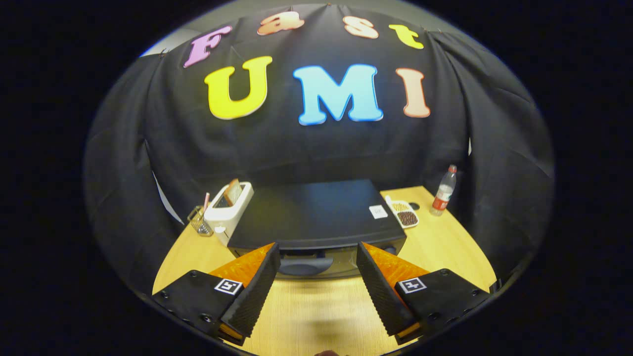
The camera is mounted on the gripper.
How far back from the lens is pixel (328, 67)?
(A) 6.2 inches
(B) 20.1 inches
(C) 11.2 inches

B

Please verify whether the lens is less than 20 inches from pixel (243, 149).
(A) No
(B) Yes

A

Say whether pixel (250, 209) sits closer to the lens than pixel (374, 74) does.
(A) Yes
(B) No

A

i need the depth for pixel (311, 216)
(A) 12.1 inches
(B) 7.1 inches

A

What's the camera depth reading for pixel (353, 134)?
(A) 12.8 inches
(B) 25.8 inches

B

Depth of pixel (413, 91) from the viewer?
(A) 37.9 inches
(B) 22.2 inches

B

